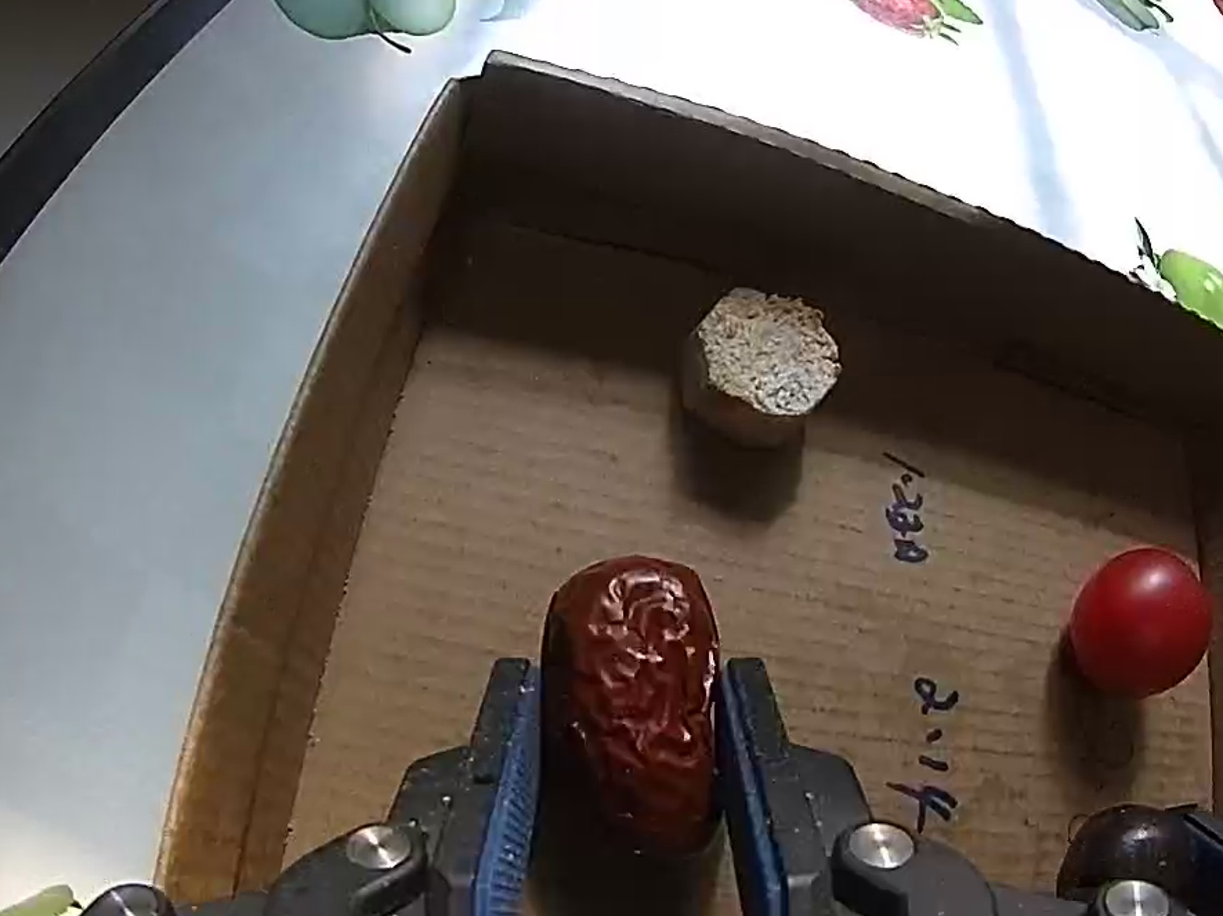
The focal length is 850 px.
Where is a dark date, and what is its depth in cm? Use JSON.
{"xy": [630, 637], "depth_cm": 11.0}
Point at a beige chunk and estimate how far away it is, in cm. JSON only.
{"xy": [760, 362], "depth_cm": 14.4}
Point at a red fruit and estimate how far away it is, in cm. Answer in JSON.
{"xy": [1136, 630], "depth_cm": 13.4}
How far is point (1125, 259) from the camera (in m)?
0.221
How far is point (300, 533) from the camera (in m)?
0.106
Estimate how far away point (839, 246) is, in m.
0.157
